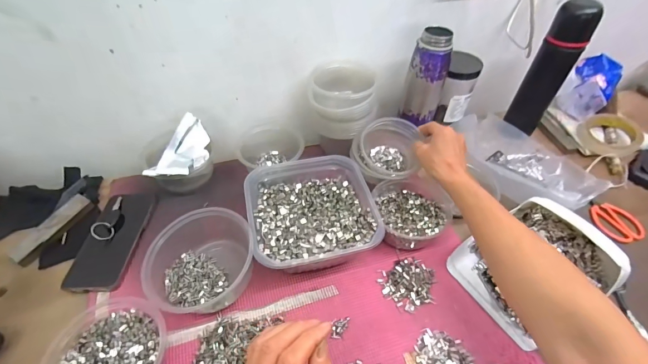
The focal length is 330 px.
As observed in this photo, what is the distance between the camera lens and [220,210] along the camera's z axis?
0.445m

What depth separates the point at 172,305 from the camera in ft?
1.269

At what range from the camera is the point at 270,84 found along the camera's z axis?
0.577 metres

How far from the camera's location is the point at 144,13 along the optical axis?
0.453 meters

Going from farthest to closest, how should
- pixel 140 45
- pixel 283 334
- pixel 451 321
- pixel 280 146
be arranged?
1. pixel 280 146
2. pixel 140 45
3. pixel 451 321
4. pixel 283 334

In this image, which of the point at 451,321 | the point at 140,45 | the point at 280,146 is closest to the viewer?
the point at 451,321

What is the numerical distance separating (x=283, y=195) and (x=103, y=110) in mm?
326

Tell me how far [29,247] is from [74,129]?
0.191m

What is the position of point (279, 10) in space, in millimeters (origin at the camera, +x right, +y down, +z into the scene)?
(-70, -270, 515)

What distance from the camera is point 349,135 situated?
551mm

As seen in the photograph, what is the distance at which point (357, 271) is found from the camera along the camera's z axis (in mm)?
470

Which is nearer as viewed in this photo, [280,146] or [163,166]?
[163,166]

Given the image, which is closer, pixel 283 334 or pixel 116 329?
pixel 283 334

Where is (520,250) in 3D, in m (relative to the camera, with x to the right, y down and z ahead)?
(0.204, 0.071, 0.340)

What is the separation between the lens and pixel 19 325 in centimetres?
40.7

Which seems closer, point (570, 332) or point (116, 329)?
point (570, 332)

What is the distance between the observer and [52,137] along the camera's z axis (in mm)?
527

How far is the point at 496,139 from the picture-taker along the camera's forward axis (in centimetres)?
67.5

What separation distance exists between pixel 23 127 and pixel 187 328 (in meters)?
0.407

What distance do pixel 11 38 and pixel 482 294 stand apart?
71.6 cm

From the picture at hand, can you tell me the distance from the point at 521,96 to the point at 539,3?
171 mm

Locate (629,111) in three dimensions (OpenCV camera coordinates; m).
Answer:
(0.743, -0.172, 0.794)

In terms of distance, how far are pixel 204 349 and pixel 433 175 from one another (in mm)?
367
